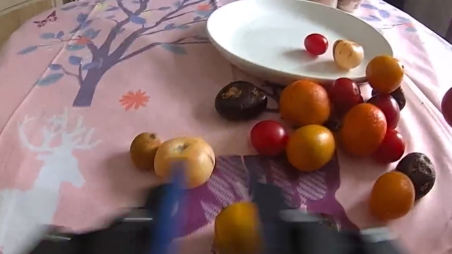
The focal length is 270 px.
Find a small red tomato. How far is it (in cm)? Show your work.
Pixel: (269, 136)
Edges: (269, 120), (269, 156)
Span in pixels = 156 - 120 = 36 px
True span ≈ 2.8 cm
Distance from the camera = focal length × true span / span in pixels = 270 × 2.8 / 36 = 21.0 cm
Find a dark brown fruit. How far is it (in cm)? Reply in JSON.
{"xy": [415, 166], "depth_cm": 16.5}
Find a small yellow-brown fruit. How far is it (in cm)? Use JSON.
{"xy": [145, 146], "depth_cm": 19.5}
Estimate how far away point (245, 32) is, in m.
0.37
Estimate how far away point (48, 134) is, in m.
0.23
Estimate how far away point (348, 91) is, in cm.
20.5
